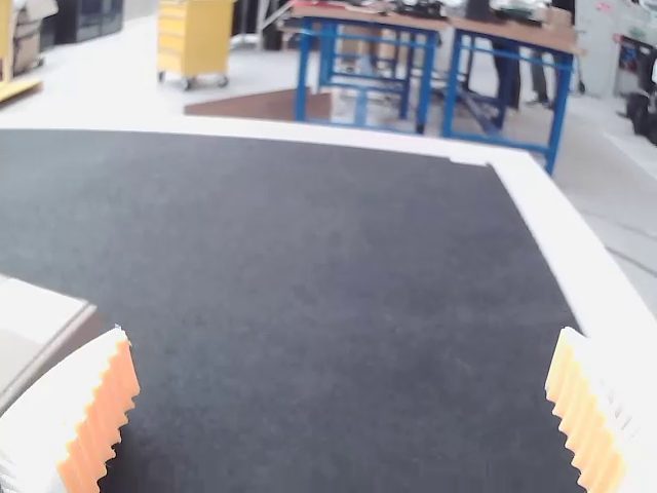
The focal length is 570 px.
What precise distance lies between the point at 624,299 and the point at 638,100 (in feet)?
21.183

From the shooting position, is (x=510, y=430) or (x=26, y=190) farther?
(x=26, y=190)

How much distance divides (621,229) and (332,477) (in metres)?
3.207

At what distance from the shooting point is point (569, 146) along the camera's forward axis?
15.046 feet

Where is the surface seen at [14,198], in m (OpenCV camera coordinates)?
(-0.445, -0.083, 0.659)

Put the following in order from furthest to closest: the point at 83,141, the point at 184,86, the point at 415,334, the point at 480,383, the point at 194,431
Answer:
the point at 184,86 → the point at 83,141 → the point at 415,334 → the point at 480,383 → the point at 194,431

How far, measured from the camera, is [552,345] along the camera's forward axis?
48.1 cm

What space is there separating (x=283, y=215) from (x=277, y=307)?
0.205 m

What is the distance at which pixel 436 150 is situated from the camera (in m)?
1.013

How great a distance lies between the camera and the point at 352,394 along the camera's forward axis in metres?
0.406

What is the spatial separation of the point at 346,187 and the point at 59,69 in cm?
619.1

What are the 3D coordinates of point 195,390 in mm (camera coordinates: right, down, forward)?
(-102, 96, 390)

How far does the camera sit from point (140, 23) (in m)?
7.377

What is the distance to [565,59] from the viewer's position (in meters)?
2.753

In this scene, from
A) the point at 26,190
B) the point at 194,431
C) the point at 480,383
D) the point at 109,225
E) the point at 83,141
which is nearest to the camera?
the point at 194,431

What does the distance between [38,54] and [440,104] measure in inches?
186.19

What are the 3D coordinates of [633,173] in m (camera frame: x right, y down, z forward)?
(2.558, -0.738, 4.182)

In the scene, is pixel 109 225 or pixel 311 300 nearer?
pixel 311 300

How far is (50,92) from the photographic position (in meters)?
4.502

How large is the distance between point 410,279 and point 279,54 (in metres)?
6.491

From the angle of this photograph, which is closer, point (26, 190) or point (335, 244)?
point (335, 244)

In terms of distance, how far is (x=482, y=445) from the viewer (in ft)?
1.198

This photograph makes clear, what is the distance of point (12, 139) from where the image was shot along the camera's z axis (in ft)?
2.986
